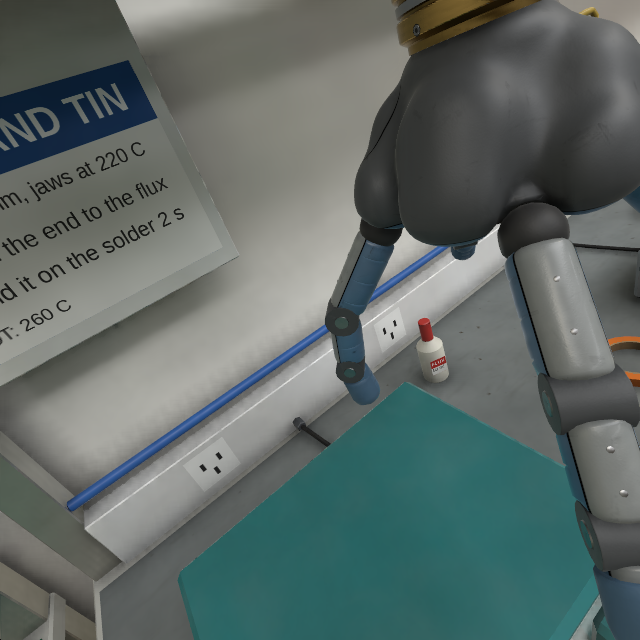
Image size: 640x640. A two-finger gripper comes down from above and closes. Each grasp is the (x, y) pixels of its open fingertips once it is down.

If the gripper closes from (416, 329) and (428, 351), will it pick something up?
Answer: Yes

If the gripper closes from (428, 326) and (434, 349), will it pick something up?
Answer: Yes

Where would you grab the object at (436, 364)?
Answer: [[409, 344], [446, 336]]

